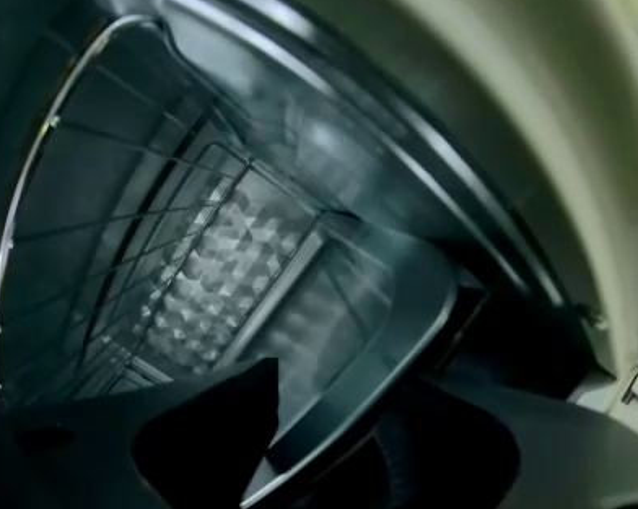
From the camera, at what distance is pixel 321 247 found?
0.281 m

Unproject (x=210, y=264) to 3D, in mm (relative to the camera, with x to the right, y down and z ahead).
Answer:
(-126, 12, 272)

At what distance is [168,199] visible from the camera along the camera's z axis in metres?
0.242

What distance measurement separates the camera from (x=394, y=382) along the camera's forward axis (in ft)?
0.244

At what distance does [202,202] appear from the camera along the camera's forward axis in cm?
25.7

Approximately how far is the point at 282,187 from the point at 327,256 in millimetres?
93

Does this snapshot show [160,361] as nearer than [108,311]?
No

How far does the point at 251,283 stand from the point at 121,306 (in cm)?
17.4

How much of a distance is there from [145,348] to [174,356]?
0.042m

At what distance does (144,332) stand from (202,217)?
174 mm

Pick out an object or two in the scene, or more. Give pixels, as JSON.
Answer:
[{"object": "wire rack", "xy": [4, 274]}, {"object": "dark baking tray", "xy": [367, 339]}]

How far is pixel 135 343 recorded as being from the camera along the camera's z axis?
10.87 inches

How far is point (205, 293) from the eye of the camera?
27.8 cm

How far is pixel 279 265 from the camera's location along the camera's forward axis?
28.2 centimetres

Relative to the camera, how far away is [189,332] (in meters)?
0.285

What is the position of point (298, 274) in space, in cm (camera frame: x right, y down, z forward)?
(-2.4, 2.3, 28.4)
